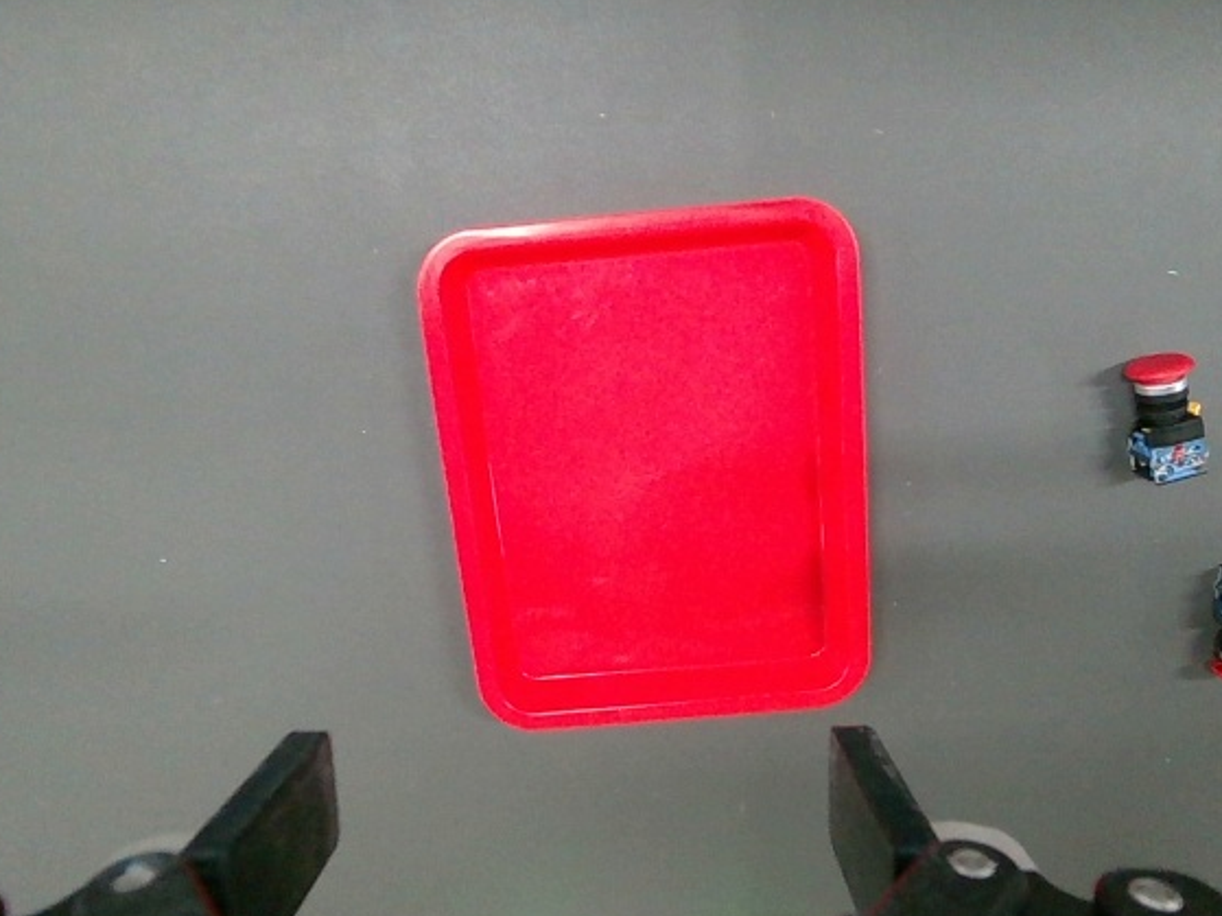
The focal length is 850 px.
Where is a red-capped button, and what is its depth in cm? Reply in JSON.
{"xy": [1164, 368], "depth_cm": 52.5}
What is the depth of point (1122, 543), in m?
0.576
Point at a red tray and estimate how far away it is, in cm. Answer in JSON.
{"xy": [648, 388], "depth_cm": 54.9}
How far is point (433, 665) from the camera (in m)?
0.599
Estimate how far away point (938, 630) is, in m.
0.592
